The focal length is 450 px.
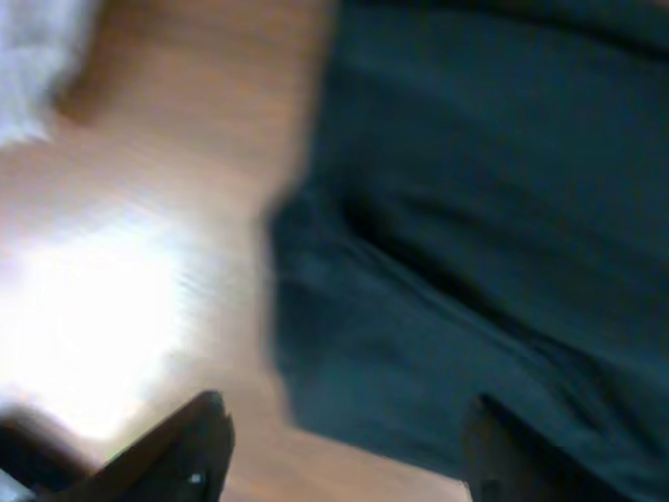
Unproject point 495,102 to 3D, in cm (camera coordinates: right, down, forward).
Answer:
(7.1, -6.5, 19.7)

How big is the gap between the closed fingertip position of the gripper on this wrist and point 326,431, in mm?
183

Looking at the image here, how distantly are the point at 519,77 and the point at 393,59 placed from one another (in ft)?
0.19

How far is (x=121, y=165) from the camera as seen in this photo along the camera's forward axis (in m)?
0.28

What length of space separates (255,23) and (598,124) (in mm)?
175

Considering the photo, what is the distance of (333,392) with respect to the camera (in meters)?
0.26

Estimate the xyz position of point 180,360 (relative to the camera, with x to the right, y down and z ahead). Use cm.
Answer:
(-9.9, 7.0, 29.2)

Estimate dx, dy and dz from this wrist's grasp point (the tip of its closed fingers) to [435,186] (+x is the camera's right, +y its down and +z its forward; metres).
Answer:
(0.047, -0.066, 0.121)

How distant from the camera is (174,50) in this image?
0.26 meters

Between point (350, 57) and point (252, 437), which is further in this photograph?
point (252, 437)

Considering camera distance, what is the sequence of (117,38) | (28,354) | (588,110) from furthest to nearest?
(28,354), (117,38), (588,110)

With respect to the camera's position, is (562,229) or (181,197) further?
(181,197)

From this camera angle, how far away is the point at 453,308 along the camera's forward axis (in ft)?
0.74

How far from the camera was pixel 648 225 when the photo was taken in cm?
19.0

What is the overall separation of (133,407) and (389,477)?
181 millimetres

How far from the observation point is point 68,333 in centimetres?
32.2

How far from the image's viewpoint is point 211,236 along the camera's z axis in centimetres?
26.9

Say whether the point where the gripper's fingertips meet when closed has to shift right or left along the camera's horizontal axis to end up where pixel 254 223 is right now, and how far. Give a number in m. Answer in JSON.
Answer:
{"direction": "left", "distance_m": 0.047}

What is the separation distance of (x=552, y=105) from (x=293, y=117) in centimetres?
12.6

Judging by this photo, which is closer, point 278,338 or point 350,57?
point 350,57

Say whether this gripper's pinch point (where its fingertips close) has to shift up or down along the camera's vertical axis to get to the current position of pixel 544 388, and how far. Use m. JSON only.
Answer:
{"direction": "down", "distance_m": 0.033}

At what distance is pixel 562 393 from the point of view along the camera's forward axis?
21.6cm

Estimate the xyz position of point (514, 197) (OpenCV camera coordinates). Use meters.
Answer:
(0.083, -0.025, 0.205)

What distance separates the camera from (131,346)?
0.999ft

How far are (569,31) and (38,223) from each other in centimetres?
33.6

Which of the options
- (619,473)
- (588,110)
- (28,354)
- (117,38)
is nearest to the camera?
(588,110)

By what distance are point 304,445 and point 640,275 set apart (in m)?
0.20
